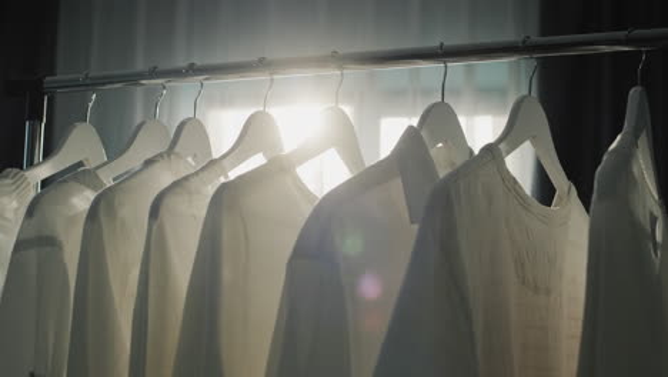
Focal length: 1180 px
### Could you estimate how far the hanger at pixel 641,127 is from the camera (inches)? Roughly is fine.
65 in

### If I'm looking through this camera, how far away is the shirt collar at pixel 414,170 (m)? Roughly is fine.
1.66 m

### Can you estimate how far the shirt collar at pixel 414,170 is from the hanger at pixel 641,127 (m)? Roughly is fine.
0.32 m

